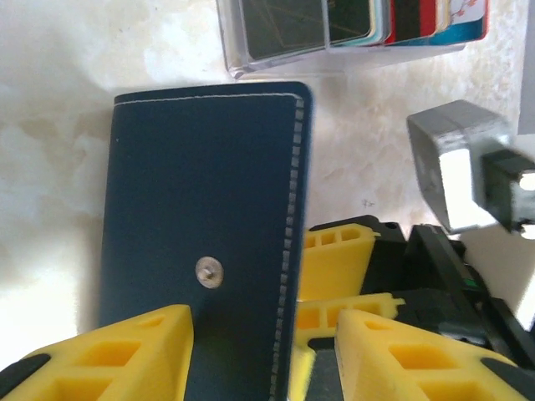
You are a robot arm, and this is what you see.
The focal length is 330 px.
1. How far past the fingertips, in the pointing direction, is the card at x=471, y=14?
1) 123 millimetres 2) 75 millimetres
1)
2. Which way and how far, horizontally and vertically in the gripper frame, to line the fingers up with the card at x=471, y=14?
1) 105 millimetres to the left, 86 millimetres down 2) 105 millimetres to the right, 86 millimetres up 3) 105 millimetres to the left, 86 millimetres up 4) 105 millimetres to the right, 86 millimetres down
2)
